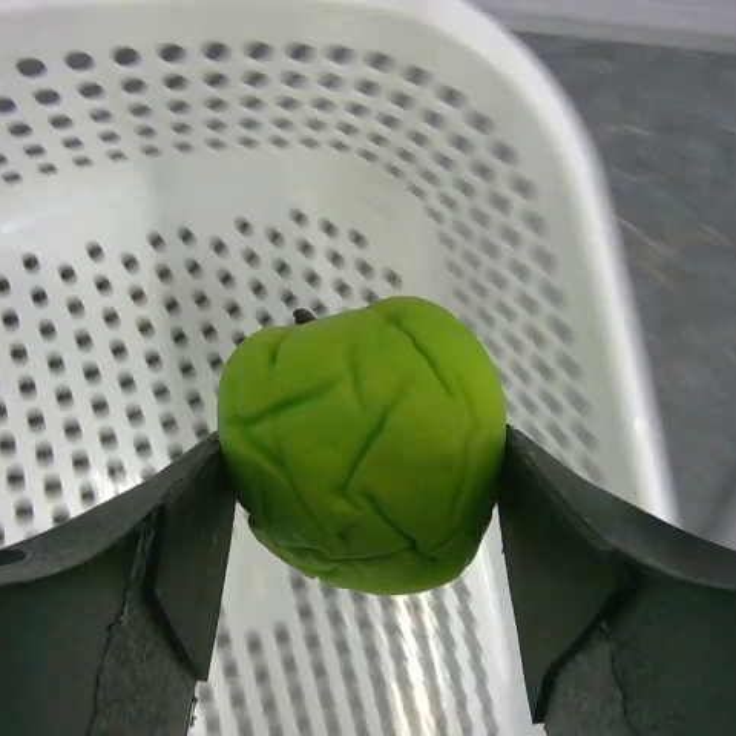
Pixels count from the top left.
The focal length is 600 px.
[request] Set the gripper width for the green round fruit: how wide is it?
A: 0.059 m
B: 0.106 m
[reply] A
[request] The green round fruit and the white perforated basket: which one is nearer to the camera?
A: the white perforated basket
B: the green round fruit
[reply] B
